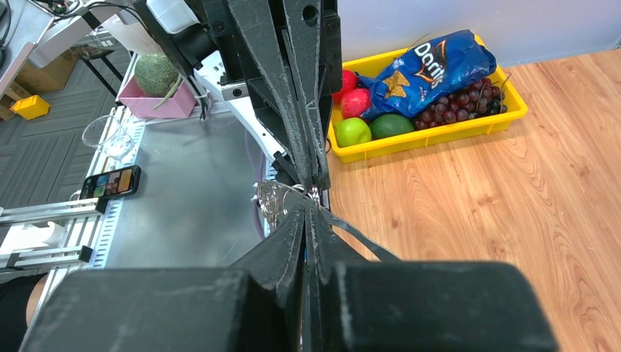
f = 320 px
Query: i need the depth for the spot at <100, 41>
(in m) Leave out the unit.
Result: 1.093
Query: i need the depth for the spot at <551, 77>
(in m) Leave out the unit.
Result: 0.676
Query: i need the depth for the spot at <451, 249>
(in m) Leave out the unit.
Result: 0.532
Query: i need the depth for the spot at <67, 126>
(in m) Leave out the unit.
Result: 2.194
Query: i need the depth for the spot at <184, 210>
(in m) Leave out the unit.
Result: 0.671
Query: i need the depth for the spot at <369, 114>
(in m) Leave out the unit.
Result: 0.636
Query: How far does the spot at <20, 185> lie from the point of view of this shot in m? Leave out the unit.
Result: 1.973
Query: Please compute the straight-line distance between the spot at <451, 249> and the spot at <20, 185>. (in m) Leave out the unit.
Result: 2.516
